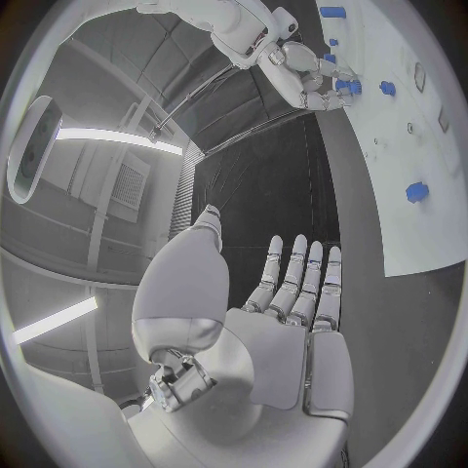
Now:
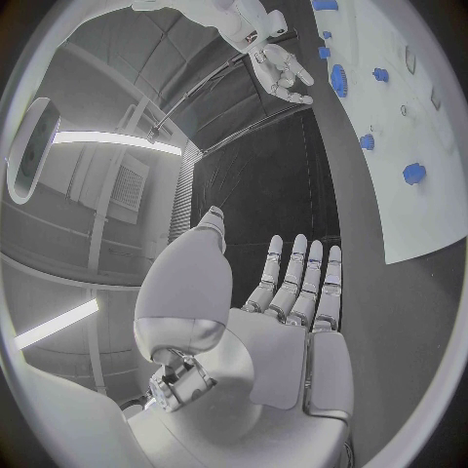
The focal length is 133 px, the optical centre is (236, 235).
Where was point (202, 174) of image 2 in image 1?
[203, 174]
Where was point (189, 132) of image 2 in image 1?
[191, 132]
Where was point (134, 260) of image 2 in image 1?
[133, 259]
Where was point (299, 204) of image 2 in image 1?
[300, 208]
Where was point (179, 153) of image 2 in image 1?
[181, 153]
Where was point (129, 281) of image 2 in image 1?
[128, 279]
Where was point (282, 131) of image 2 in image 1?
[284, 134]
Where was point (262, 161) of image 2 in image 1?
[264, 164]
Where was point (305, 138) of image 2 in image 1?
[307, 143]
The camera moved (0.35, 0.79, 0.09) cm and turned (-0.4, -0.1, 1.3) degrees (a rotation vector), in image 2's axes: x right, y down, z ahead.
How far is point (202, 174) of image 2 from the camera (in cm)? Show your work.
In image 1: (203, 174)
Lens distortion: too large to triangulate
Estimated depth ≈ 141.8 cm
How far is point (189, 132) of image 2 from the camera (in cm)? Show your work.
In image 1: (191, 132)
Lens distortion: too large to triangulate
Estimated depth ≈ 118.1 cm
